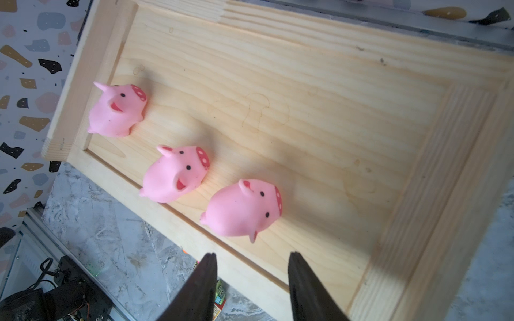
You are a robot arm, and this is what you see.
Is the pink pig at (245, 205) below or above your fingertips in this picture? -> above
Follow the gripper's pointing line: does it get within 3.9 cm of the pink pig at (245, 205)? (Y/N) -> Y
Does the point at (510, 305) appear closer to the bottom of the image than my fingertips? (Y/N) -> Y
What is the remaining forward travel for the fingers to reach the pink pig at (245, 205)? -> 17 mm
